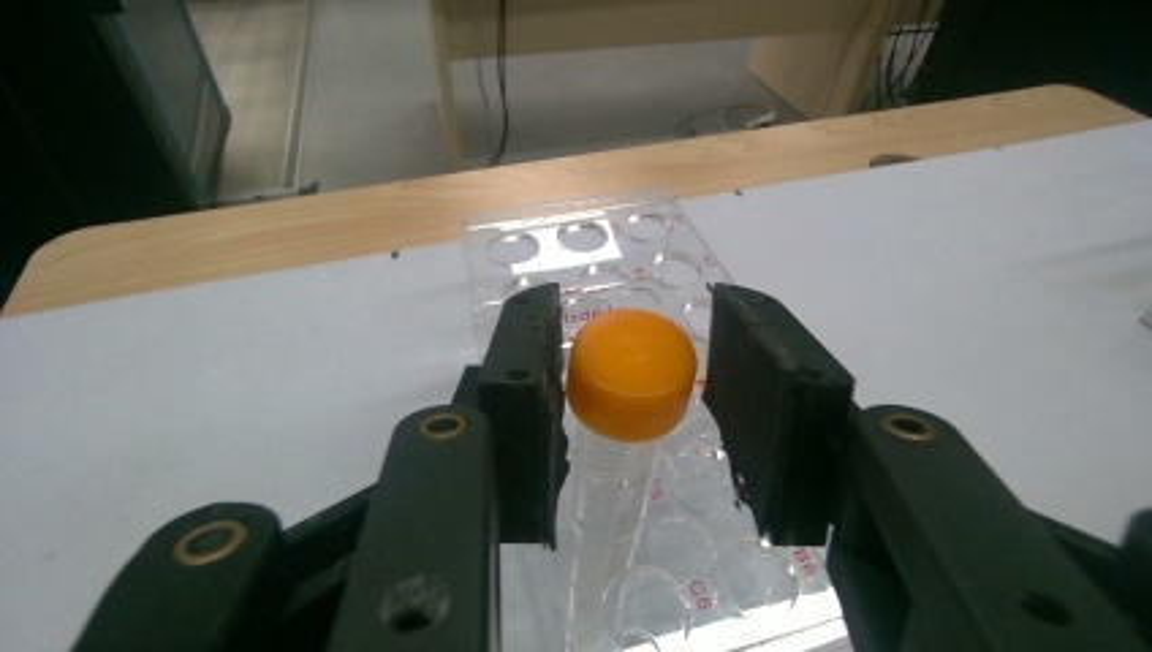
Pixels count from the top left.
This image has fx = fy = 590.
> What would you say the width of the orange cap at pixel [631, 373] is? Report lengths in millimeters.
around 18 mm
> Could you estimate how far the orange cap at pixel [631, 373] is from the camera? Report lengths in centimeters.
around 8.0 cm
